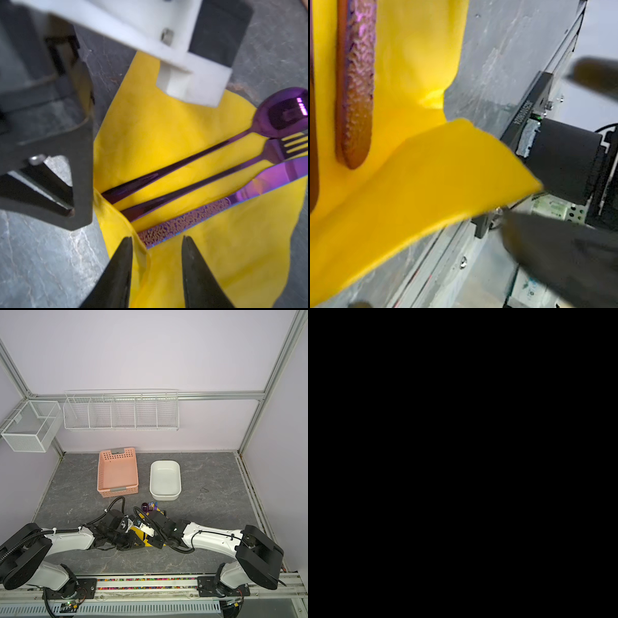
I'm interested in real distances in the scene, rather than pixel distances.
Report the point-to-point distance between the point at x=396, y=37 and the point at x=578, y=195.
Answer:
30.4 cm or so.
nearer the camera? the point at x=578, y=195 or the point at x=344, y=94
Answer:
The point at x=344, y=94 is nearer.
The point at x=450, y=295: more than 80 cm from the lens or not?
Answer:
No
The point at x=396, y=37: less than 24 cm from camera?
Answer:
Yes
How long would a straight line from the point at x=344, y=94 to the point at x=339, y=201 be?
Answer:
roughly 3.3 cm
From the viewpoint of this shot, is the point at x=339, y=201 under 20 cm away?
Answer:
Yes
Give me the depth of the point at x=508, y=78.
Answer:
It's roughly 32.0 cm from the lens.
